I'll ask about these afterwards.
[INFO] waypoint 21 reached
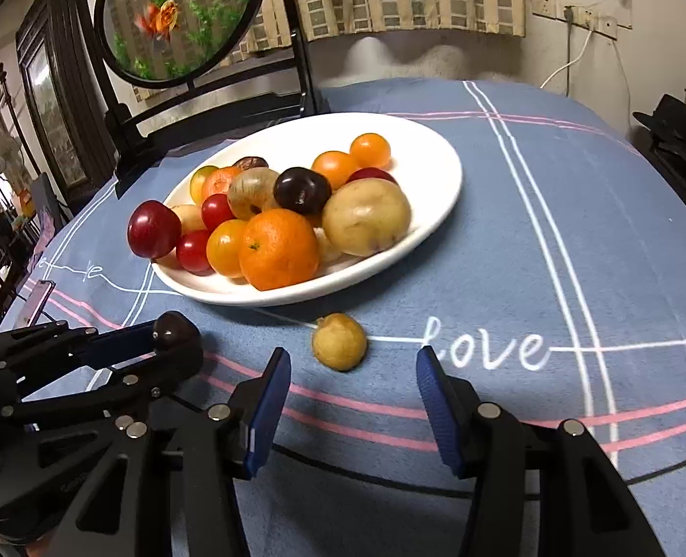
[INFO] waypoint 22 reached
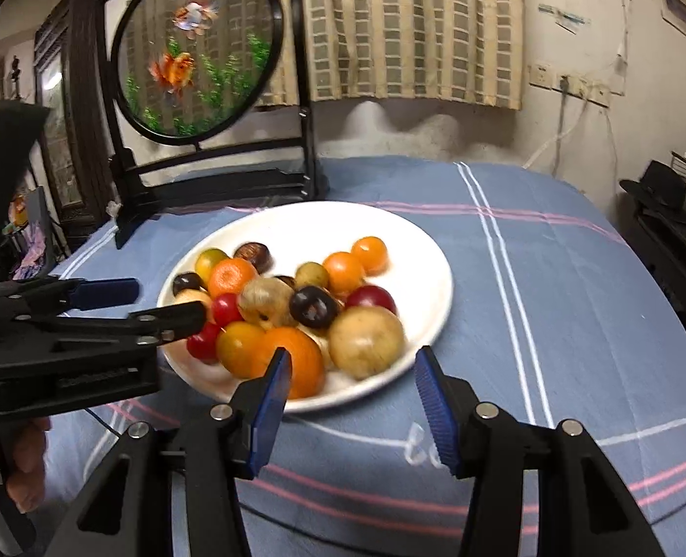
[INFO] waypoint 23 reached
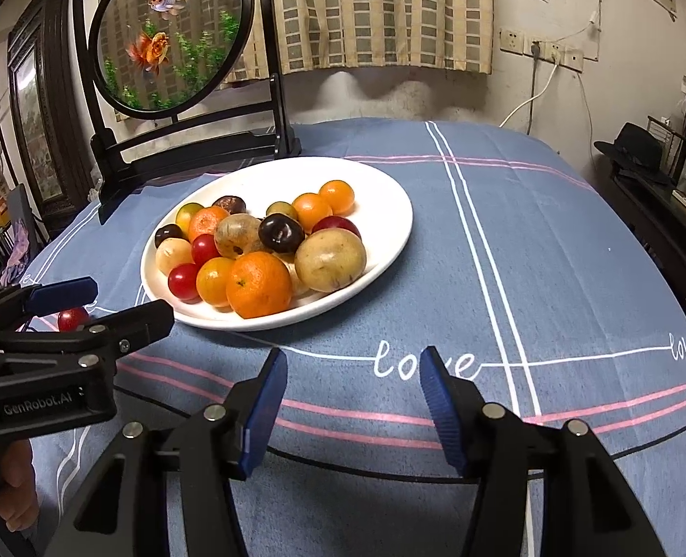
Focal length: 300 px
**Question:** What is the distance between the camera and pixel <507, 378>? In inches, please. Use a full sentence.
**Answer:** Pixel <507, 378> is at a depth of 6.1 inches.

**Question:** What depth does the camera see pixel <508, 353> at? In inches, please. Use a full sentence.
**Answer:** The depth of pixel <508, 353> is 6.5 inches.

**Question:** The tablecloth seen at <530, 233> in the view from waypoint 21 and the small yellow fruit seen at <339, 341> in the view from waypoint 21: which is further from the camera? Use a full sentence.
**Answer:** Of the tablecloth seen at <530, 233> in the view from waypoint 21 and the small yellow fruit seen at <339, 341> in the view from waypoint 21, the camera is farther from the tablecloth.

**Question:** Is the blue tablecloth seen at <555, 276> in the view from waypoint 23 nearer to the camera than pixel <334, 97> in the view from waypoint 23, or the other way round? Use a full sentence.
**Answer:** Comparing pixel <334, 97> in the view from waypoint 23 with the blue tablecloth seen at <555, 276> in the view from waypoint 23, the nearer to the camera is the blue tablecloth seen at <555, 276> in the view from waypoint 23.

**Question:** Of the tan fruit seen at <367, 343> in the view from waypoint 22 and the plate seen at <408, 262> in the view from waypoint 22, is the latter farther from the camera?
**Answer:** yes

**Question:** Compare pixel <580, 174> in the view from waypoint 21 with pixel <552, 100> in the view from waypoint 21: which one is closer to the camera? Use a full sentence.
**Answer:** Of pixel <580, 174> in the view from waypoint 21 and pixel <552, 100> in the view from waypoint 21, the one in front from the camera's view is pixel <580, 174> in the view from waypoint 21.

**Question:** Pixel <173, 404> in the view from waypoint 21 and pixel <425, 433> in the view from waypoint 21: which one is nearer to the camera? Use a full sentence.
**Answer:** Comparing how far pixel <173, 404> in the view from waypoint 21 and pixel <425, 433> in the view from waypoint 21 are from the camera, the nearer is pixel <425, 433> in the view from waypoint 21.

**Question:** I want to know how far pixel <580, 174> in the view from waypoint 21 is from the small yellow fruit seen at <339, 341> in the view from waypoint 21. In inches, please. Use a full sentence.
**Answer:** The vector from pixel <580, 174> in the view from waypoint 21 to the small yellow fruit seen at <339, 341> in the view from waypoint 21 has a length of 9.9 inches.

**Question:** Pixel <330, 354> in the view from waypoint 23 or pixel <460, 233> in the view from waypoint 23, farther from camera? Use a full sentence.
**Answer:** Of pixel <330, 354> in the view from waypoint 23 and pixel <460, 233> in the view from waypoint 23, the more remote from the camera is pixel <460, 233> in the view from waypoint 23.

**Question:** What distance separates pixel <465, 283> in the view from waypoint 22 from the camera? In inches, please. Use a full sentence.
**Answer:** Pixel <465, 283> in the view from waypoint 22 appears at a camera distance of 10.0 inches.

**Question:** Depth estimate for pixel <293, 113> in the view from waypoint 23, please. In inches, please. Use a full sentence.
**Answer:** From the lens, pixel <293, 113> in the view from waypoint 23 is about 37.2 inches away.

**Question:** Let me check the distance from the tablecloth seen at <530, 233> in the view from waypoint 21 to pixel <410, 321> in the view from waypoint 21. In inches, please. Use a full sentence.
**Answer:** The real-world distance between the tablecloth seen at <530, 233> in the view from waypoint 21 and pixel <410, 321> in the view from waypoint 21 is approximately 4.1 inches.

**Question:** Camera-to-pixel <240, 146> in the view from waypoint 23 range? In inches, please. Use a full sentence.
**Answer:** The z-distance from the camera to pixel <240, 146> in the view from waypoint 23 is 15.5 inches.

